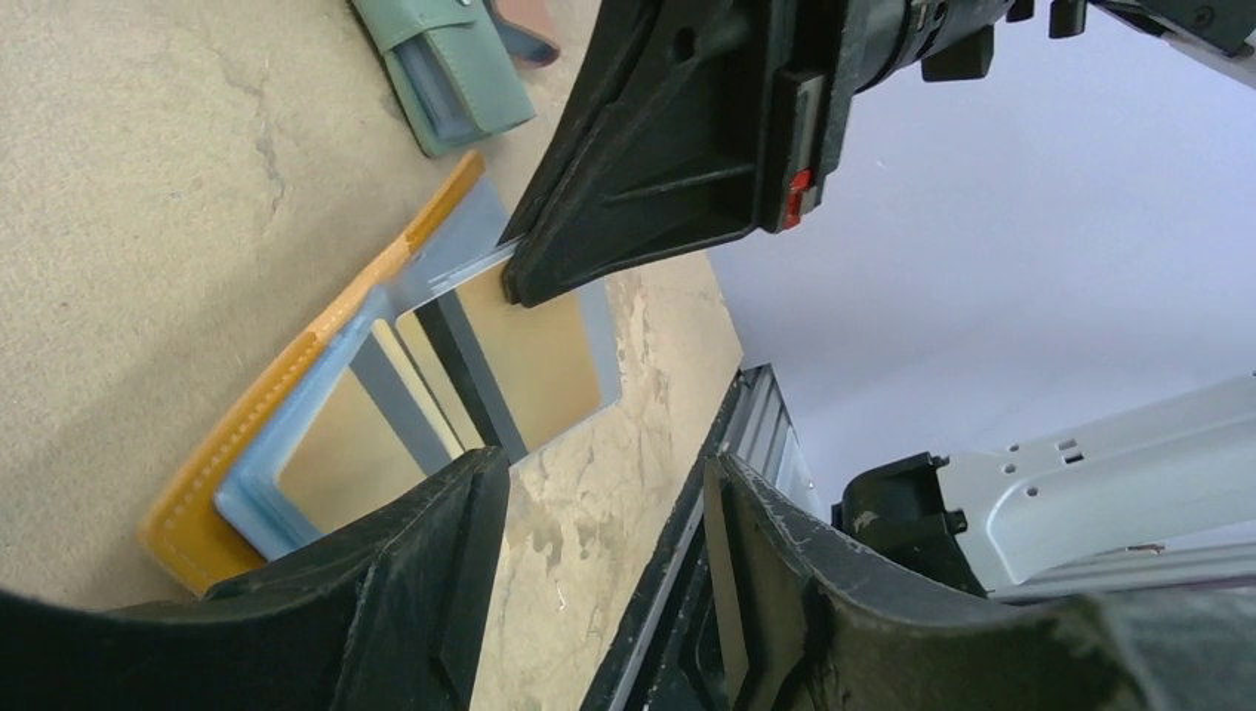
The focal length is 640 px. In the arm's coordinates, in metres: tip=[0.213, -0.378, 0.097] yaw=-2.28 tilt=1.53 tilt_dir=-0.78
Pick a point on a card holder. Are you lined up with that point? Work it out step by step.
Card holder: at (437, 40)
Going straight down, the gripper lands at: (344, 538)
Error right in the picture ≈ -0.046 m, after correcting for the viewing angle (in raw pixels, the point is right of the landing spot)
Error up in the picture ≈ 0.177 m
Picture right, in the arm's axes = (cos(yaw), sin(yaw)) = (cos(-2.28), sin(-2.28)) = (-0.651, -0.759)
Picture up, in the arm's axes = (-sin(yaw), cos(yaw)) = (0.759, -0.651)
Move = error right × picture right + error up × picture up = -0.046 × (-0.651, -0.759) + 0.177 × (0.759, -0.651) = (0.164, -0.080) m
Target = tip + move = (0.213, -0.378) + (0.164, -0.080) = (0.377, -0.458) m
Distance to move = √(0.164² + (-0.080)²) = 0.182 m
Lined up (within 0.02 m)? 0.182 ≥ 0.02, so no
